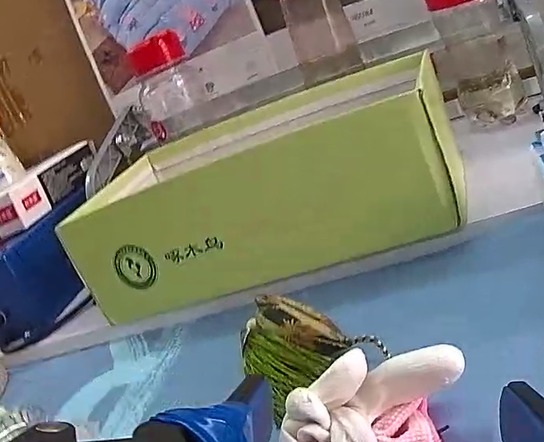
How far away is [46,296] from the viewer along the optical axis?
1.725 feet

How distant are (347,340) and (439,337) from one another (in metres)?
0.047

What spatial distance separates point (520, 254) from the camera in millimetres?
314

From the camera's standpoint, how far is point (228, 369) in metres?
0.347

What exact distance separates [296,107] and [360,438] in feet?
1.092

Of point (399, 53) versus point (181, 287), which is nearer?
point (181, 287)

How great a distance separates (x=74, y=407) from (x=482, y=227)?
0.301 metres

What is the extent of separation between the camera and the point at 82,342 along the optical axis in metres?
0.472

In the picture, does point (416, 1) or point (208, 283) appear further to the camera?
point (416, 1)

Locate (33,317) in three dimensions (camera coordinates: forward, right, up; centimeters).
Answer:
(51.1, -22.0, -8.5)

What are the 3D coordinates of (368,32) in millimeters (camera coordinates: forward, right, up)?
(608, 97, 202)

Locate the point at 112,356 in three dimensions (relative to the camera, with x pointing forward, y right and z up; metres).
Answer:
(0.438, -0.125, -0.101)

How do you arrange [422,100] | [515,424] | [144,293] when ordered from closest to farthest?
1. [515,424]
2. [422,100]
3. [144,293]

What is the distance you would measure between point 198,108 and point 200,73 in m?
0.110

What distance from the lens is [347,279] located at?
37.7 cm

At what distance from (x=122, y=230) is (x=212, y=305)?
8.2cm

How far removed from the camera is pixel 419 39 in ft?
1.753

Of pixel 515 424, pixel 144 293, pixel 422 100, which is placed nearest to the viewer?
pixel 515 424

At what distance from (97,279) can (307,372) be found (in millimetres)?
204

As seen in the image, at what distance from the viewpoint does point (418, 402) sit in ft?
0.759

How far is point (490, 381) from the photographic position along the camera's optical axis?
0.789ft

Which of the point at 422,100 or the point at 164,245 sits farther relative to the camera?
the point at 164,245

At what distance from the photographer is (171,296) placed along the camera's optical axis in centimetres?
41.7
